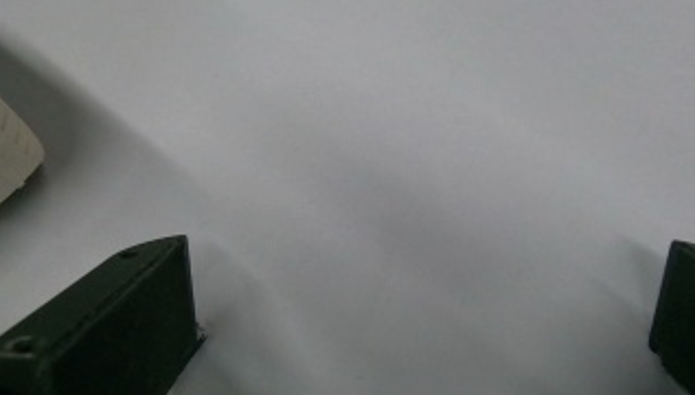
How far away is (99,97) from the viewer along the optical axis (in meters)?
0.131

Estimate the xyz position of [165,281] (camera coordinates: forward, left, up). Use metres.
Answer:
(0.074, 0.028, -0.013)

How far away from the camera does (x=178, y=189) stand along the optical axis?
11.6cm

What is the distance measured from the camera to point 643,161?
0.113m

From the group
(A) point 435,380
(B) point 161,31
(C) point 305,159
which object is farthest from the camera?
(B) point 161,31

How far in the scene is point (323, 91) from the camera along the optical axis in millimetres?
128

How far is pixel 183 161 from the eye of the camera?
12.0cm

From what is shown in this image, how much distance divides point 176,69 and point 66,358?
98mm

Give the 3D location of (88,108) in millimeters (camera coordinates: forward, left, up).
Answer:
(130, 68, 23)

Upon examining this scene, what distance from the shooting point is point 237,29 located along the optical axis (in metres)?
0.140

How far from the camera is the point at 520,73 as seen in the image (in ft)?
0.419

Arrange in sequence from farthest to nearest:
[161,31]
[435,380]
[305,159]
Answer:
[161,31], [305,159], [435,380]

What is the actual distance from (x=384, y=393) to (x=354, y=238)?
1.33 inches

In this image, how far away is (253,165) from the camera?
11.8cm

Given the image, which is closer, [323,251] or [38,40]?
[323,251]

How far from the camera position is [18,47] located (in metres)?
0.142

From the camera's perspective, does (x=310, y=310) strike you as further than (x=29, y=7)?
No

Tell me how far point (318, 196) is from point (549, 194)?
0.054 meters

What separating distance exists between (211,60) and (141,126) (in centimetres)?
2.7

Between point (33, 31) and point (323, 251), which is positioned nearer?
point (323, 251)

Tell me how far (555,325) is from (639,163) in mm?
48

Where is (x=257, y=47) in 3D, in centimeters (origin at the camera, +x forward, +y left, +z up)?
(13.7, 2.5, 4.2)

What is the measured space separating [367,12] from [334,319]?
0.296 feet
